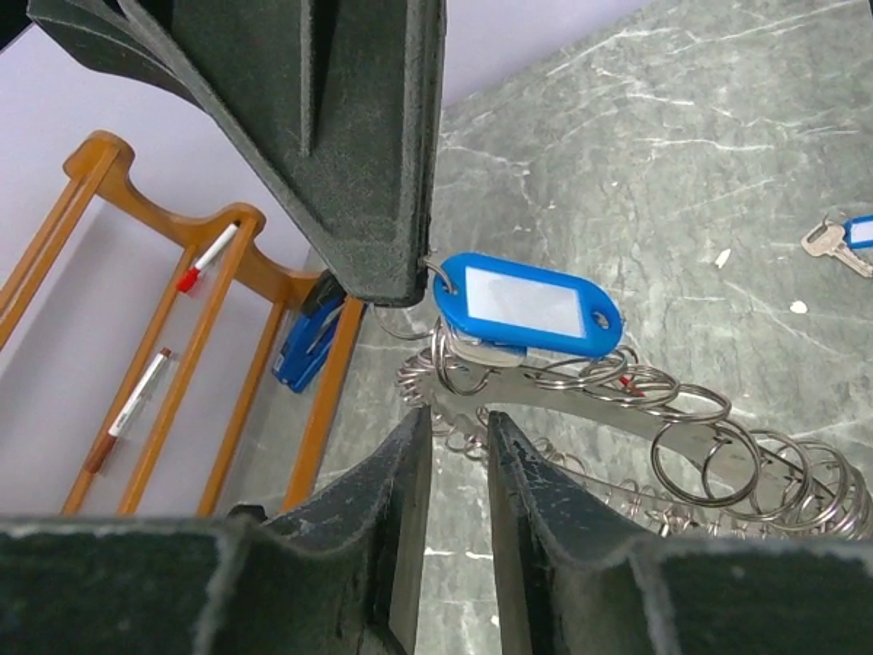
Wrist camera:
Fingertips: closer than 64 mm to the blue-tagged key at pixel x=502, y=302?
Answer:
yes
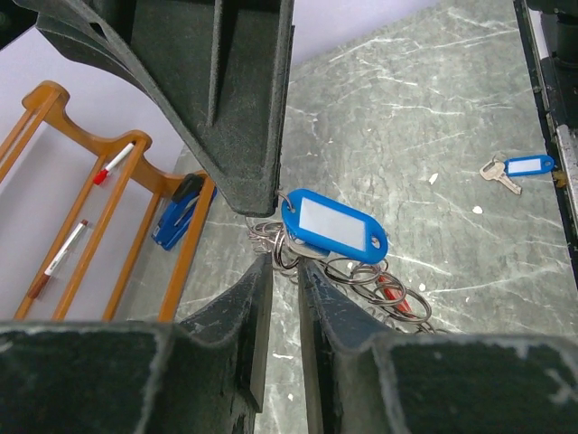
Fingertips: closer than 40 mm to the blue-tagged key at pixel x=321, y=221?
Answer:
yes
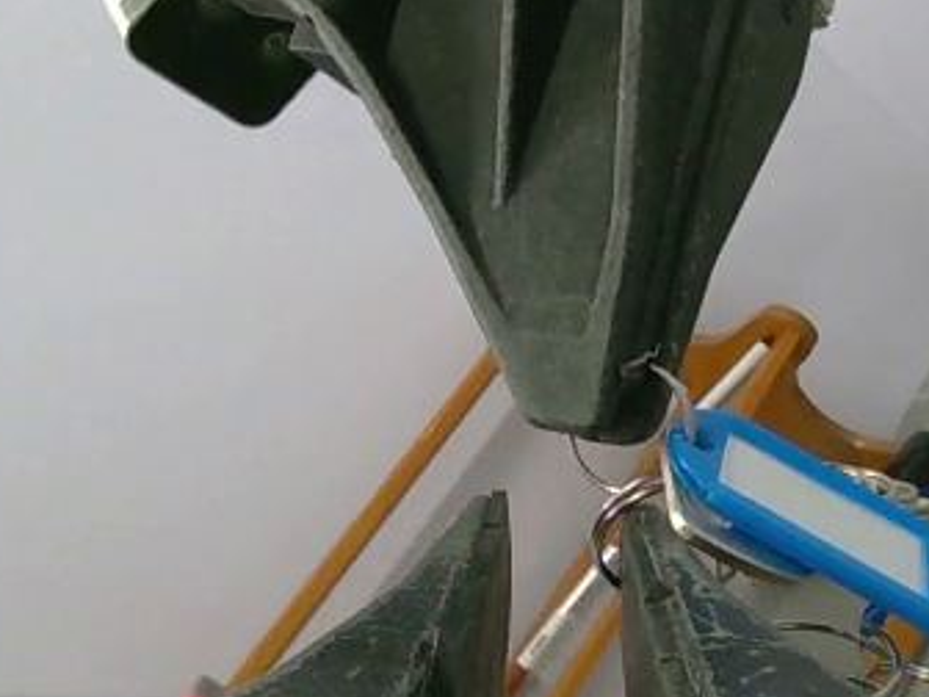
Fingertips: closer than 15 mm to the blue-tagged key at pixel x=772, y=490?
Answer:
no
